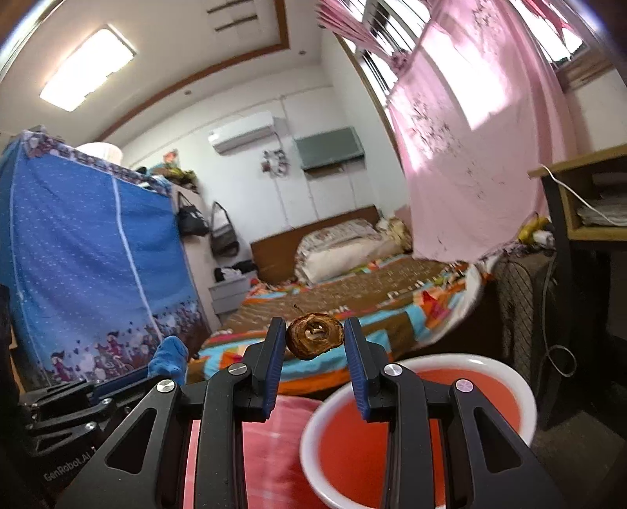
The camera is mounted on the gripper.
the point at (145,199) z-depth (meters): 1.42
closer one (the point at (389,402), the point at (395,177)): point at (389,402)
d(the point at (395,177), the point at (234,146)) (meters): 1.90
the point at (234,146) z distance from camera (meters): 2.58
the point at (446,227) vs the point at (407,251) nearer: point at (446,227)
depth of the point at (142,192) (meters): 1.40
range the point at (389,402) to the point at (407,251) (meters): 2.09
